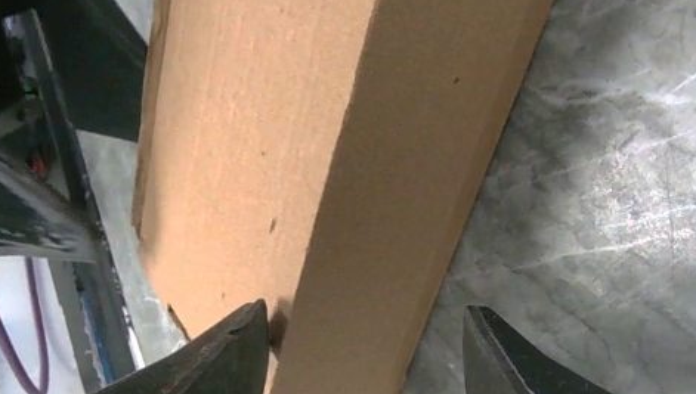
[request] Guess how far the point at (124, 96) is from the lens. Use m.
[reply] 0.268 metres
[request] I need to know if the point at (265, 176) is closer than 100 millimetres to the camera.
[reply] no
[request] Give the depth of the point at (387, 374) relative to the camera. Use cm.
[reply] 18.3 centimetres
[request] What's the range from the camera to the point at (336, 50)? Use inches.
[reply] 5.1 inches
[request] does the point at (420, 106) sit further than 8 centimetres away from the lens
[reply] yes
